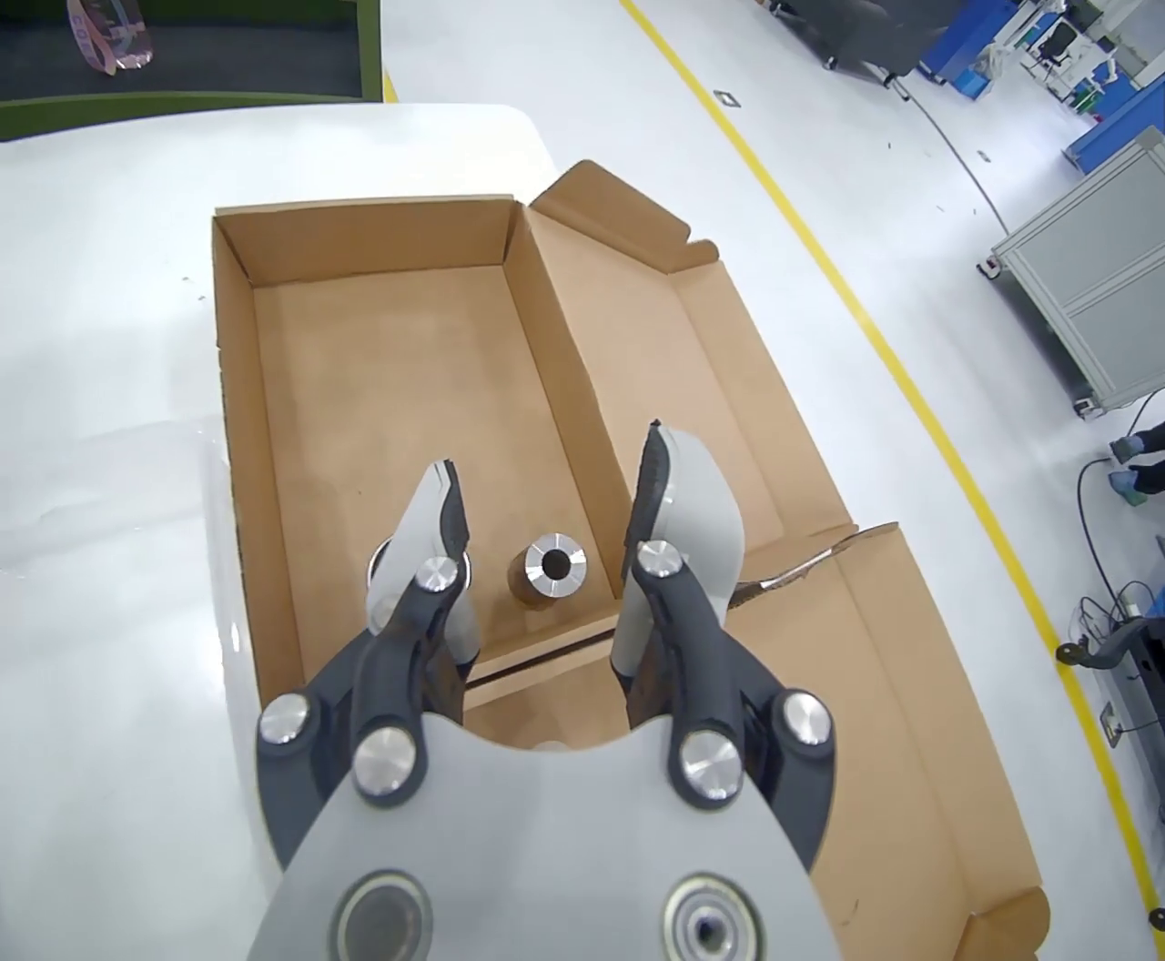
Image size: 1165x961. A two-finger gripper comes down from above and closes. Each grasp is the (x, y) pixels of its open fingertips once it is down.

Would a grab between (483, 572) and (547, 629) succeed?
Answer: No

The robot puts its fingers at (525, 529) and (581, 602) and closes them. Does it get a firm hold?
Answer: Yes

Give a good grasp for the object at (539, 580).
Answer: [[522, 533], [569, 612]]

